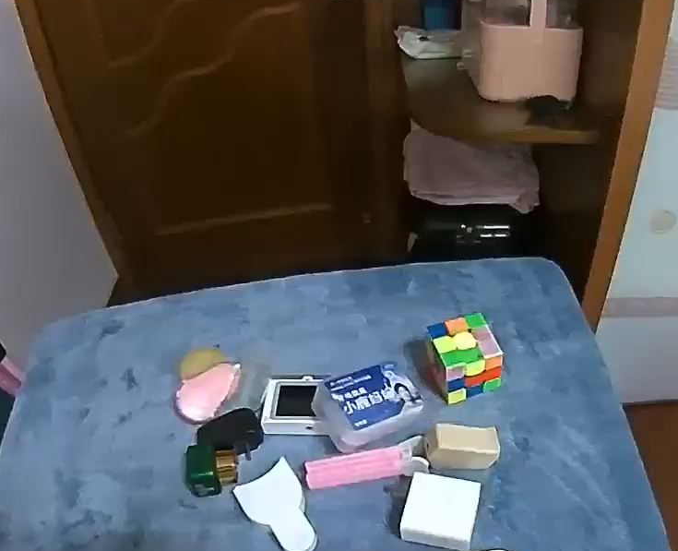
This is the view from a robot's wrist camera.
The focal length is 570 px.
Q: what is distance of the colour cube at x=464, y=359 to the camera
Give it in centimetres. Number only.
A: 48.0
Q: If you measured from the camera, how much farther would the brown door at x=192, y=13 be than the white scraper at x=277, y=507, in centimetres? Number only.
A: 82.9
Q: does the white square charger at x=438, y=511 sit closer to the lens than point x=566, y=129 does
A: yes
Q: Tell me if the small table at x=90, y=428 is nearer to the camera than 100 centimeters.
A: yes
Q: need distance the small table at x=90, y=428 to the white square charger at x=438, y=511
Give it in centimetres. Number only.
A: 37.2
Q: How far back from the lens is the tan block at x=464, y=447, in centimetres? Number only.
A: 42.8
